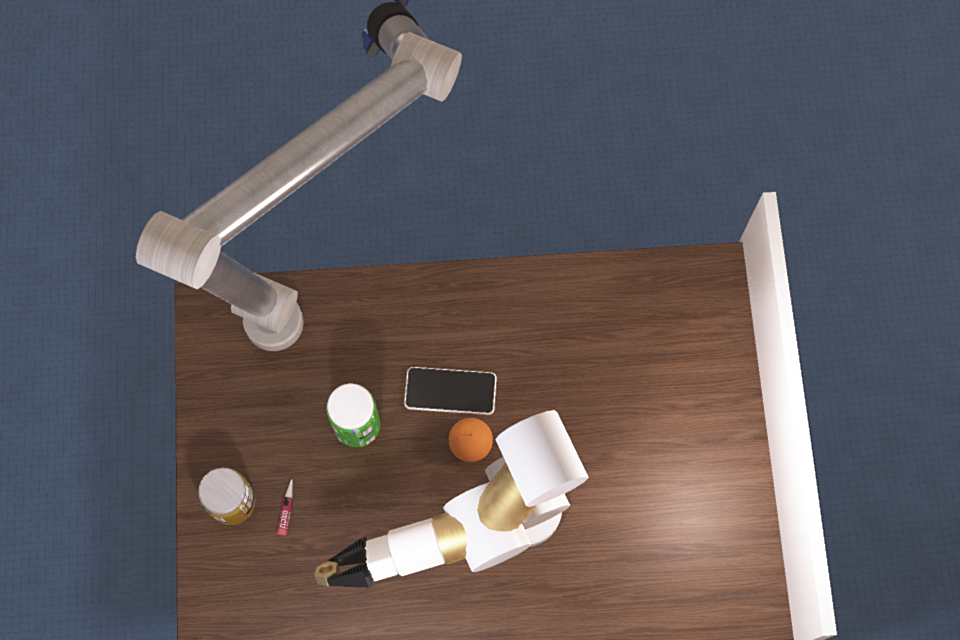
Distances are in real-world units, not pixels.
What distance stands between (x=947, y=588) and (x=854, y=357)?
0.53 m

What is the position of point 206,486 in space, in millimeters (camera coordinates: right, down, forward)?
(-422, 257, 2240)

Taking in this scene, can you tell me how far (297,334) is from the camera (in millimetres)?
2396

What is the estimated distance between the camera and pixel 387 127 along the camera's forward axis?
3.40m

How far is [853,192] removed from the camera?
335.4cm

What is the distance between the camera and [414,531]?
205.1cm

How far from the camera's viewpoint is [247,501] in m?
2.26

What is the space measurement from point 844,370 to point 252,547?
1509mm

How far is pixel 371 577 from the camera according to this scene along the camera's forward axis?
2.05 metres

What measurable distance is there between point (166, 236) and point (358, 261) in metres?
1.51

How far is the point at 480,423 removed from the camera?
91.20 inches

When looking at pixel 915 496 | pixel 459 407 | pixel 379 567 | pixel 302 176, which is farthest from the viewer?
pixel 915 496

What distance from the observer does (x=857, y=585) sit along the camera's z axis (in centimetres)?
308.9

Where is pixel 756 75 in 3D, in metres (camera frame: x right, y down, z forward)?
(0.655, -0.579, 3.442)

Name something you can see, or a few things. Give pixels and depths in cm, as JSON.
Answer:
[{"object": "nut", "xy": [326, 572], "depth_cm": 208.7}, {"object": "marker", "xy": [285, 511], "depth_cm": 231.4}]

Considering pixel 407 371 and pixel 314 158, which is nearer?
pixel 314 158

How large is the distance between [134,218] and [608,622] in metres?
1.61

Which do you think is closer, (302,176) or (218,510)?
(302,176)
